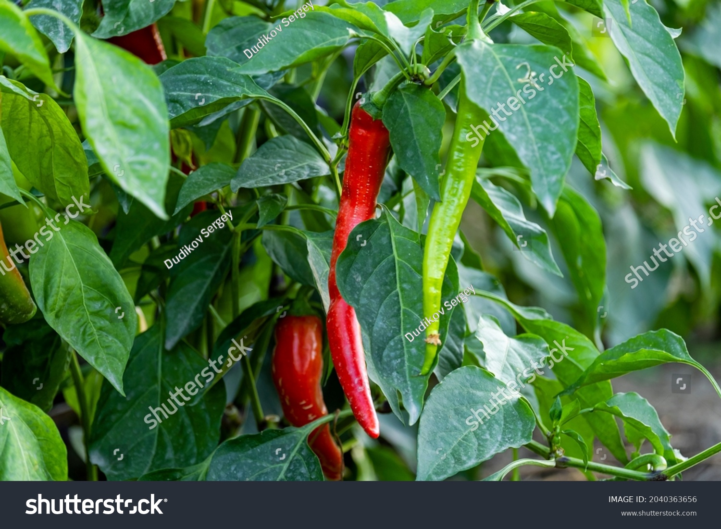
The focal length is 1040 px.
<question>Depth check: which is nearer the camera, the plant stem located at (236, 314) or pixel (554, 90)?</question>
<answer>pixel (554, 90)</answer>
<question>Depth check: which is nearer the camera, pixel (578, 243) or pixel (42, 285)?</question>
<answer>pixel (42, 285)</answer>
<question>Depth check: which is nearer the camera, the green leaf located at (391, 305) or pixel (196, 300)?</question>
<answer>green leaf located at (391, 305)</answer>
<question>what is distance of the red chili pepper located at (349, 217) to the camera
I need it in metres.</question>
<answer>0.494</answer>
